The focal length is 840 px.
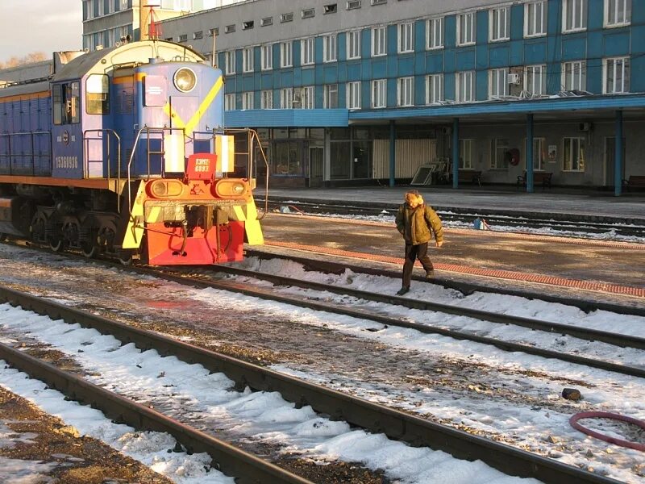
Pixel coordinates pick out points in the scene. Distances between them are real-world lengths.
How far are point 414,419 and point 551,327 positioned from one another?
161 inches

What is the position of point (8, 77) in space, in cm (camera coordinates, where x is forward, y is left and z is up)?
(5588, 2081, 1087)

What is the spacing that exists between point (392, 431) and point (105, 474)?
6.60 ft

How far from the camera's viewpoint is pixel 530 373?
25.9 feet

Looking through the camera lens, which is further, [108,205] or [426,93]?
[426,93]

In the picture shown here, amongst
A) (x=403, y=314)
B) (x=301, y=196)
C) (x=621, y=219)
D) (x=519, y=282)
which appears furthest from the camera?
(x=301, y=196)

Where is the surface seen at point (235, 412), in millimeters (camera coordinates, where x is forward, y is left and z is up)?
(6723, 697, -1359)

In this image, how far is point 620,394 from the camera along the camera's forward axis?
7.15 m

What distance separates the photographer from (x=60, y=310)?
10484mm

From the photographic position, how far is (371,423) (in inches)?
245

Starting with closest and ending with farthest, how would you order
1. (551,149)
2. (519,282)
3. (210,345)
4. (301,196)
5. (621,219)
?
(210,345)
(519,282)
(621,219)
(301,196)
(551,149)

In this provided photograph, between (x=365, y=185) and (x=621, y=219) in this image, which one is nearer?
(x=621, y=219)

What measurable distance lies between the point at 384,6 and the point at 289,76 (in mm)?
8586

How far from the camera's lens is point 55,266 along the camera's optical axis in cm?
1501

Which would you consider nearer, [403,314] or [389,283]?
[403,314]

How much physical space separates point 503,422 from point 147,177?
331 inches

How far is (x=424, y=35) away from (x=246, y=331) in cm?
3847

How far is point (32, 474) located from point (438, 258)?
10.9m

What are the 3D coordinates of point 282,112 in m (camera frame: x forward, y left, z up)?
(45.41, 2.15, 6.97)

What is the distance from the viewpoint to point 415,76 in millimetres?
46375

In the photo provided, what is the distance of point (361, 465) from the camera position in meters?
5.50

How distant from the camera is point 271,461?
18.3ft

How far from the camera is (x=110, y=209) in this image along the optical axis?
14.2 meters
